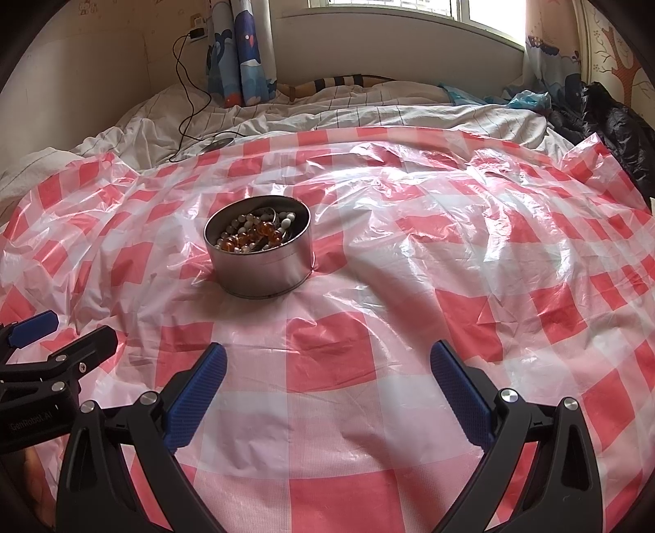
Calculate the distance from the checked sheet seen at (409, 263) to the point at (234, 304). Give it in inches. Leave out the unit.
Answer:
5.7
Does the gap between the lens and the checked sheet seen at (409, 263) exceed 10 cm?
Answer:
Yes.
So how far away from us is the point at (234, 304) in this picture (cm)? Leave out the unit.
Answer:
19.7
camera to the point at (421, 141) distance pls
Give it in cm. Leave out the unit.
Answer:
40.2
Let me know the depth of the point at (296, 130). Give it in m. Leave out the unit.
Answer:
0.584
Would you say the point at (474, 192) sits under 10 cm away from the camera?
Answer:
No.
